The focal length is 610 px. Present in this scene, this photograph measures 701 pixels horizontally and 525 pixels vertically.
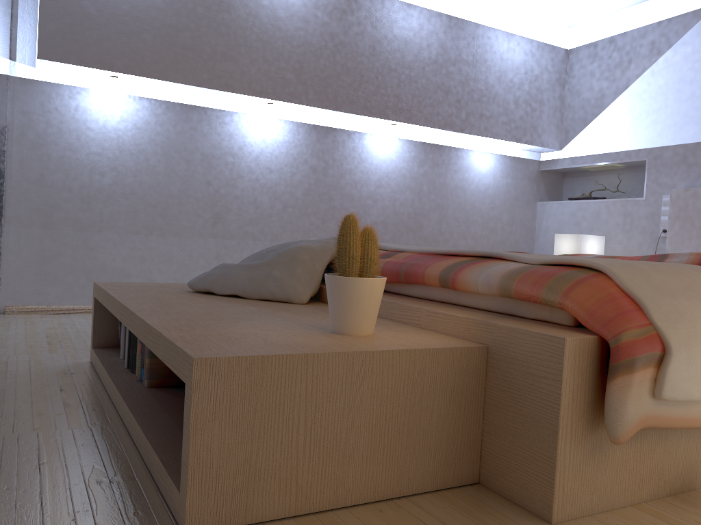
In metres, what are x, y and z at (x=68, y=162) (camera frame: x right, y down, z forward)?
(-1.61, -0.57, 3.47)

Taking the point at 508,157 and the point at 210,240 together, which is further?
the point at 508,157

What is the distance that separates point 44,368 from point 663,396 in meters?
1.97

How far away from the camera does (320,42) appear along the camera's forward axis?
3938 millimetres

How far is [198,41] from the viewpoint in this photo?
3563 millimetres

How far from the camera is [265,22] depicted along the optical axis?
3.75 metres

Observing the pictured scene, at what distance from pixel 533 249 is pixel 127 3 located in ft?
12.0

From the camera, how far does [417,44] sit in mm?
4300

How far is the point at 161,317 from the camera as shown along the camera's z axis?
146cm

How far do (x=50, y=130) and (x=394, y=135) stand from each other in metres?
2.30

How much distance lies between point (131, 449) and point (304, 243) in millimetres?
936

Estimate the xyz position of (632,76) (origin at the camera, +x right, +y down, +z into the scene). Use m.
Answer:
(2.08, -1.38, 4.48)

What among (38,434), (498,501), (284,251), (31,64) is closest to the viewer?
(498,501)

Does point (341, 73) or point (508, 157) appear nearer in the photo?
point (341, 73)

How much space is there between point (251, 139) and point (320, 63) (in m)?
0.67

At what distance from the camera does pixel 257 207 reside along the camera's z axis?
4031 mm

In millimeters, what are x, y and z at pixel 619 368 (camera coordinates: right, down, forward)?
(504, 199, 1140)

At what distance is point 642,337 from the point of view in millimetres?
1158

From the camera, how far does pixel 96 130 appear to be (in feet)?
11.6

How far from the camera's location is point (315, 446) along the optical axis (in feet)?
3.72

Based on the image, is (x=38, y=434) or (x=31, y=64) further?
(x=31, y=64)

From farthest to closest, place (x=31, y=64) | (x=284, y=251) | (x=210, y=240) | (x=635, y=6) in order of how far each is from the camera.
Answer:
(x=635, y=6)
(x=210, y=240)
(x=31, y=64)
(x=284, y=251)

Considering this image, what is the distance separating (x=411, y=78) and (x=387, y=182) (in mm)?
751
